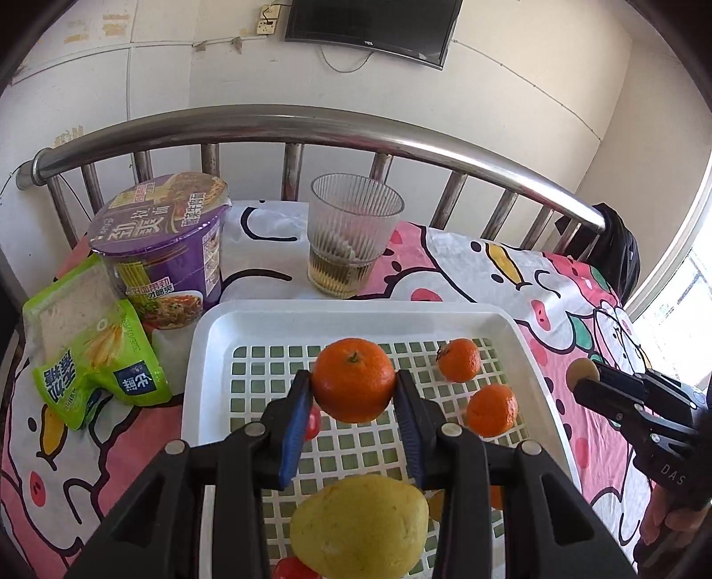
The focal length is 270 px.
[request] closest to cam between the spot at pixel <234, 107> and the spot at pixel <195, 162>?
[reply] The spot at pixel <234, 107>.
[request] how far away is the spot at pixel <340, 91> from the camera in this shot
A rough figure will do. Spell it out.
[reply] One hundred three centimetres.
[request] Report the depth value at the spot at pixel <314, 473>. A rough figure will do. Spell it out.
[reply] Sixteen centimetres.
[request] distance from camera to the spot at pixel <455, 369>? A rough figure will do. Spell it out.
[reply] Twenty-two centimetres.
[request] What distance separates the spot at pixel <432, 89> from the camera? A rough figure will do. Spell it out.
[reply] One hundred three centimetres.
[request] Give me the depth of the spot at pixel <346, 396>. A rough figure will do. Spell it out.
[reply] Eleven centimetres.
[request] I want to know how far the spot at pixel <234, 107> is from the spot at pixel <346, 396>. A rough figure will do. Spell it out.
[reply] Forty-two centimetres.
